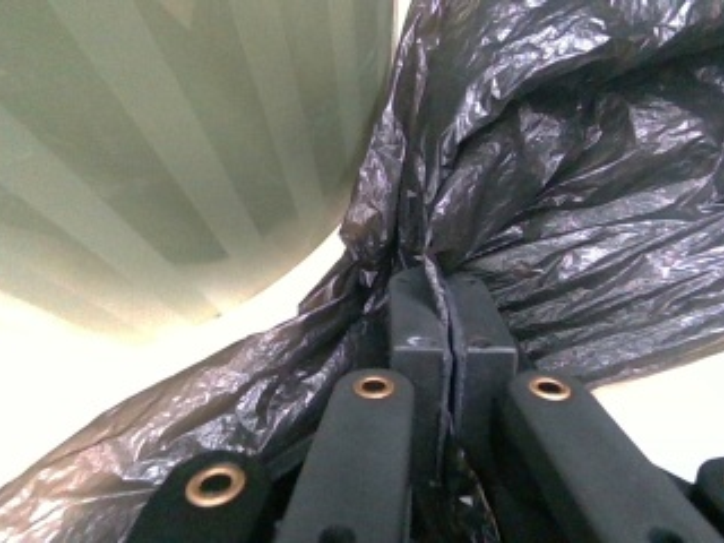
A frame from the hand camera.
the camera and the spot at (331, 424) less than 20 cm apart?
Yes.
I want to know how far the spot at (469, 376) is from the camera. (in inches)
I'd estimate 2.9 in.
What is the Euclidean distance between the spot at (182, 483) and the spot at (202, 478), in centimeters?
Estimated: 0.2 cm.
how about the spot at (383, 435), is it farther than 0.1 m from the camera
No.
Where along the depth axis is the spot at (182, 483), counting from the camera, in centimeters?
Depth: 5.8 cm.
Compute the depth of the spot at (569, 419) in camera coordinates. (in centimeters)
6.3 cm from the camera.
